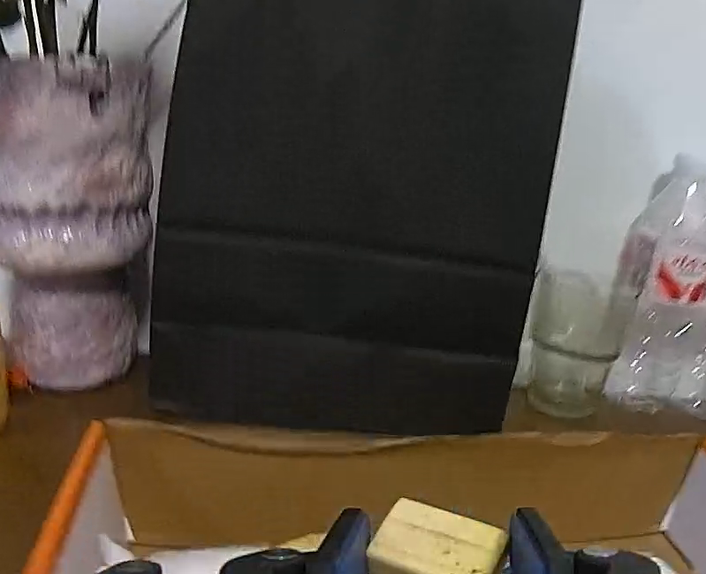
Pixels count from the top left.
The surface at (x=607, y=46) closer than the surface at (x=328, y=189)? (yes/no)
No.

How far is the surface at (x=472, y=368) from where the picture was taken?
17.9 inches.

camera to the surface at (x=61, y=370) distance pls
18.4 inches.

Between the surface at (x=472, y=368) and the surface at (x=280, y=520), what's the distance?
7.5 inches.

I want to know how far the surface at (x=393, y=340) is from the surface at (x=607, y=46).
12.2 inches.

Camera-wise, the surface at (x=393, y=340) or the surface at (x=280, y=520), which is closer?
The surface at (x=280, y=520).

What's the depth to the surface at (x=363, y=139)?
16.6 inches.

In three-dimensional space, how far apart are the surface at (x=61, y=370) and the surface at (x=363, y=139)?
11.0 inches.

